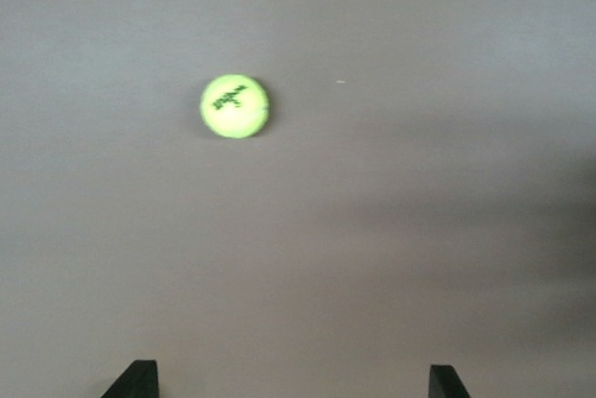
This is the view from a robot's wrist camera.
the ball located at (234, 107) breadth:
7.6 cm
